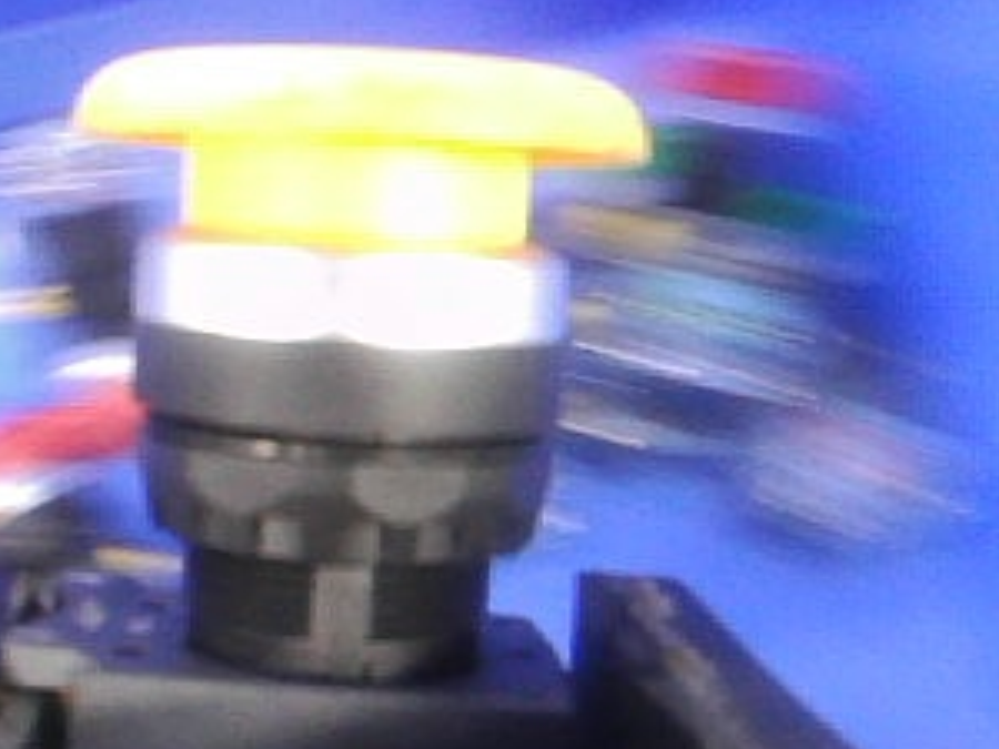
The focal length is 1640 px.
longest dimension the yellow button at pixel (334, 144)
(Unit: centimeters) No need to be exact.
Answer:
4 centimeters
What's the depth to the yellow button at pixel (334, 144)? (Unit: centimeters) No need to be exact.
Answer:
10 centimeters
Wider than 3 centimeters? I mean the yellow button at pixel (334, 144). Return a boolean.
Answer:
False
